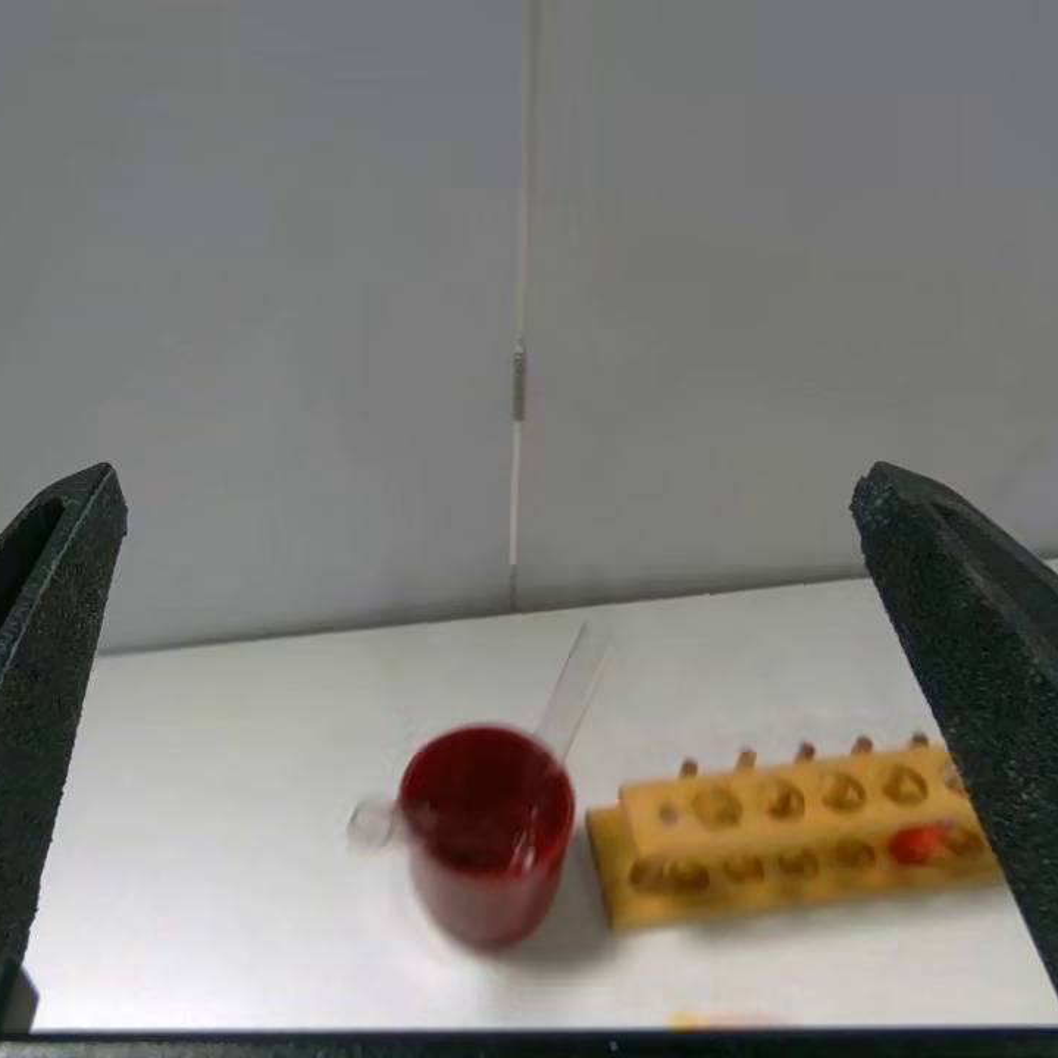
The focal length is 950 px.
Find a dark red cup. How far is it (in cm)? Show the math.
Pixel: (482, 803)
Edges: (470, 728), (514, 941)
Apparent size = √((514 - 470)² + (941 - 728)²) = 217 px
Actual size ≈ 10.7 cm
Depth = focal length × actual size / apparent size = 950 × 10.7 / 217 = 46.8 cm
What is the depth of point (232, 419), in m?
0.53
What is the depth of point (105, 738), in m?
0.60
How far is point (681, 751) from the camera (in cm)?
55.9
